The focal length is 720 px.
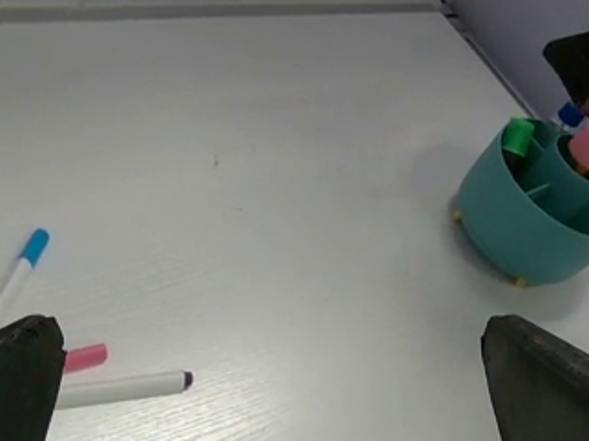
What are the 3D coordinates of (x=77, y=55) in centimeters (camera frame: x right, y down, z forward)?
(-19.4, -14.7, 64.5)

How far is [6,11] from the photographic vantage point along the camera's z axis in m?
0.650

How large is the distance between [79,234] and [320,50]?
1.279 ft

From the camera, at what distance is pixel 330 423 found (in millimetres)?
508

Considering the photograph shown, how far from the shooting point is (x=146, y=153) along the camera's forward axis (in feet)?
1.976

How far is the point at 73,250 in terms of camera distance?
1.691ft

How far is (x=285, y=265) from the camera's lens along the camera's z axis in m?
0.585

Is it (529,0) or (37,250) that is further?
(529,0)

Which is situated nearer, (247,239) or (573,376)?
(573,376)

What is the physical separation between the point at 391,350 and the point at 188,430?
0.609 ft

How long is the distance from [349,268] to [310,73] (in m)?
0.254

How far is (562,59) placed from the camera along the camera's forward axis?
55.4 centimetres

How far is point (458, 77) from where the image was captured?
34.86 inches

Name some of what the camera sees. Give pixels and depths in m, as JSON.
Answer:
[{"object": "purple-capped marker", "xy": [130, 389], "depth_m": 0.460}, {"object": "counter", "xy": [312, 132], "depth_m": 0.707}, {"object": "round teal holder", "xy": [522, 232], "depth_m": 0.632}, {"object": "blue-capped marker", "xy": [13, 281], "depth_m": 0.471}, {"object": "pink-capped marker", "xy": [84, 356], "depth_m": 0.461}]

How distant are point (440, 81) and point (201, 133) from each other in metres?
0.349

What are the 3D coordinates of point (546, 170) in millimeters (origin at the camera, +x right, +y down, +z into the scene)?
(230, -45, 654)

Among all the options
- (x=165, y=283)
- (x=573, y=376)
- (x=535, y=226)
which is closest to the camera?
(x=573, y=376)

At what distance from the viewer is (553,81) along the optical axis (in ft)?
3.079
